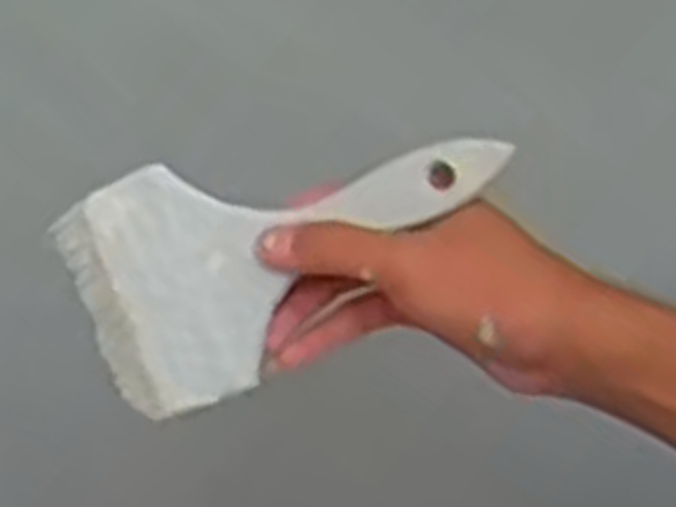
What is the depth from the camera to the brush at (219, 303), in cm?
59.9
